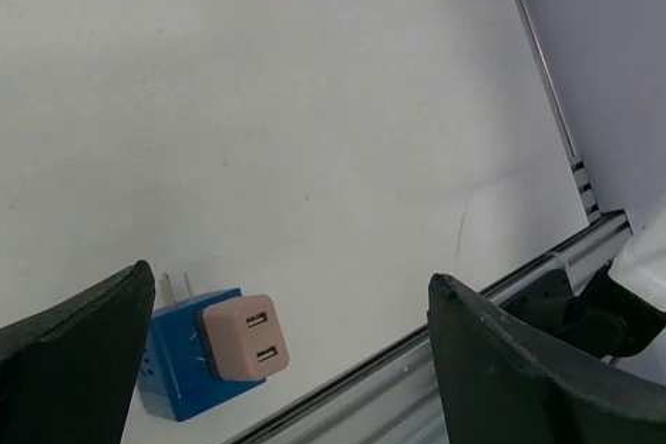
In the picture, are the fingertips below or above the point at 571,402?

Above.

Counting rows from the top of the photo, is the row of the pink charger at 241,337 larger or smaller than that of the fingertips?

Larger.

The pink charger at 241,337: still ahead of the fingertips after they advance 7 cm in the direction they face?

No.

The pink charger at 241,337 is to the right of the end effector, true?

No.

